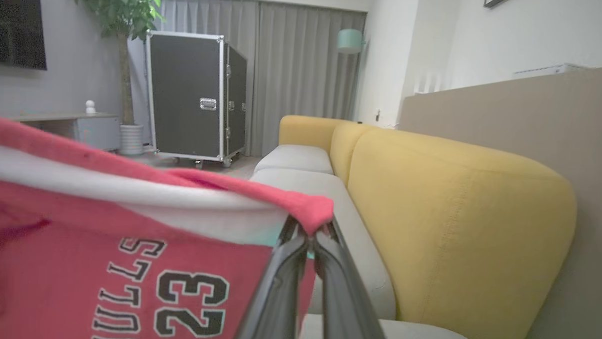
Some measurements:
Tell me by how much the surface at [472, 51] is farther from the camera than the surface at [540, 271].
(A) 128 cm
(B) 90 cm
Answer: (B) 90 cm
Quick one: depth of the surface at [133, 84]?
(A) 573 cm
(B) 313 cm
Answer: (B) 313 cm
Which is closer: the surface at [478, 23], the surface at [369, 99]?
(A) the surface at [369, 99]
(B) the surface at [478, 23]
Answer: (B) the surface at [478, 23]
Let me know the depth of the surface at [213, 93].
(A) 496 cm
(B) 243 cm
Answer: (B) 243 cm
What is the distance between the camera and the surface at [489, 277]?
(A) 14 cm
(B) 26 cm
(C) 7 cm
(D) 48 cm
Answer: (D) 48 cm
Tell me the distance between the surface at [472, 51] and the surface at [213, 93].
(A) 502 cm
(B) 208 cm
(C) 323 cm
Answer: (B) 208 cm
